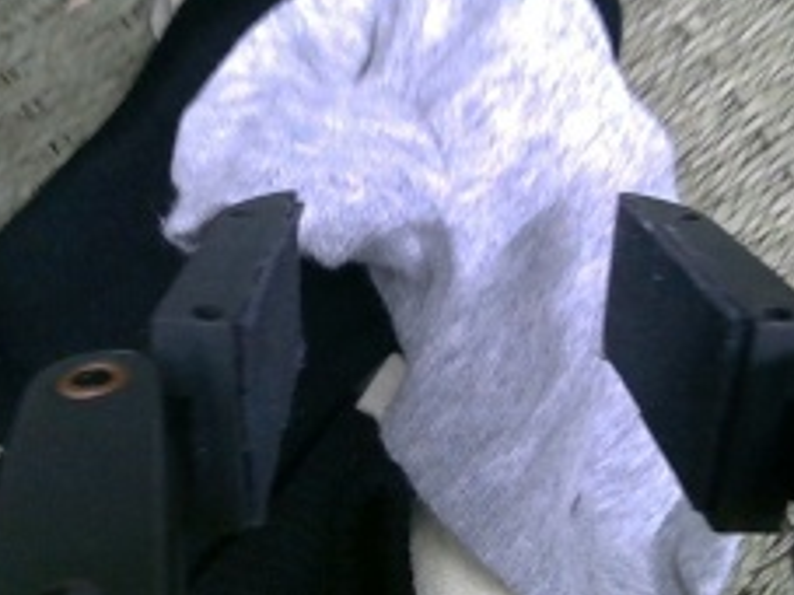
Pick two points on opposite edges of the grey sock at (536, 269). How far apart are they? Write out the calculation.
Real size ≈ 6.6 cm
Endpoints: (385, 415), (667, 143)
Apparent size = √((667 − 385)² + (415 − 143)²) = 392 px
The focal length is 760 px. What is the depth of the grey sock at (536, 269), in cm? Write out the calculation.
Depth = focal length × real size ÷ apparent size = 760 × 6.6 ÷ 392 = 12.8 cm
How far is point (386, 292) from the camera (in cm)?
12.4
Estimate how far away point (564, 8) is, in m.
0.121
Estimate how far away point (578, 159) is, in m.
0.117
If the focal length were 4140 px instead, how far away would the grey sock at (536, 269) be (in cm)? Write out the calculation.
Depth = focal length × real size ÷ apparent size = 4140 × 6.6 ÷ 392 = 69.7 cm
